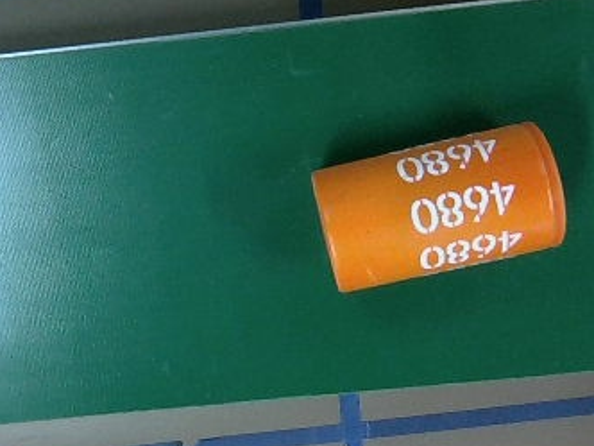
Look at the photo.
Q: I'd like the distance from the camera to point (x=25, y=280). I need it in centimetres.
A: The depth is 32.4 cm.
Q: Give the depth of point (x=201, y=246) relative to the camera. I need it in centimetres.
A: Roughly 32.4 cm from the viewpoint.
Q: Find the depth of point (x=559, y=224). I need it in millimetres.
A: Maybe 296 mm.
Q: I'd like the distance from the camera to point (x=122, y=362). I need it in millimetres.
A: It's roughly 333 mm from the lens.
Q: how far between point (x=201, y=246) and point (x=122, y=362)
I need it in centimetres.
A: 5.9 cm
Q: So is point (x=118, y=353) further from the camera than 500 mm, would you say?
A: No.
